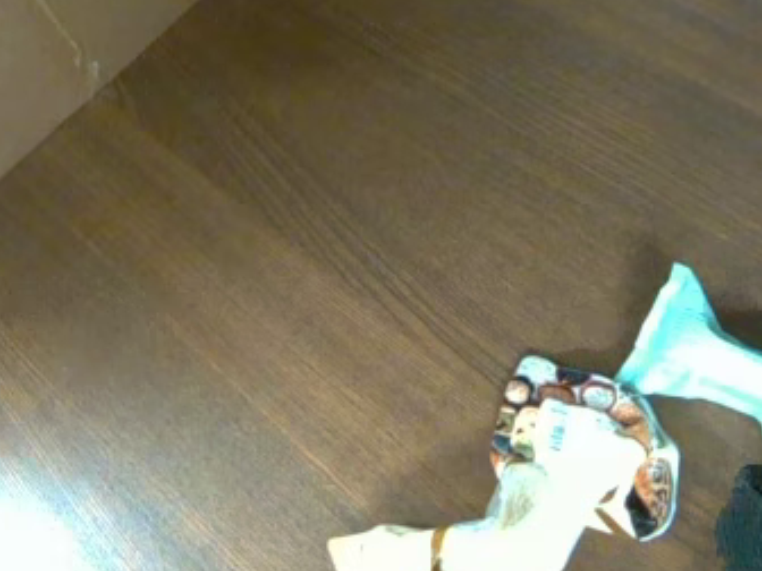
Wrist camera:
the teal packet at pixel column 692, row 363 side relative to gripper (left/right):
Right
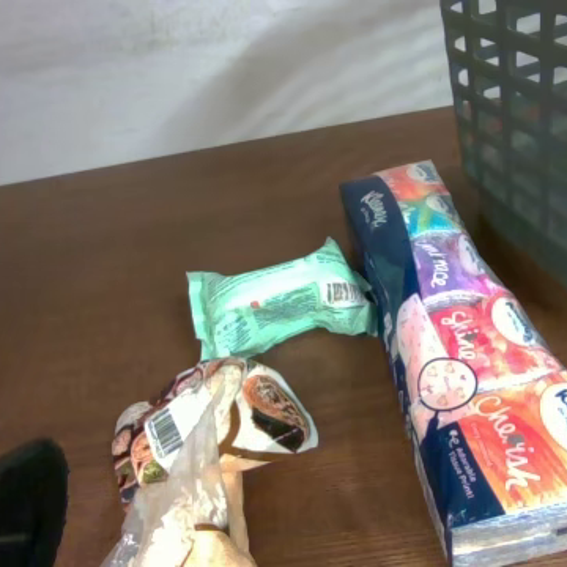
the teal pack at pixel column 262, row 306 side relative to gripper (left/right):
Left
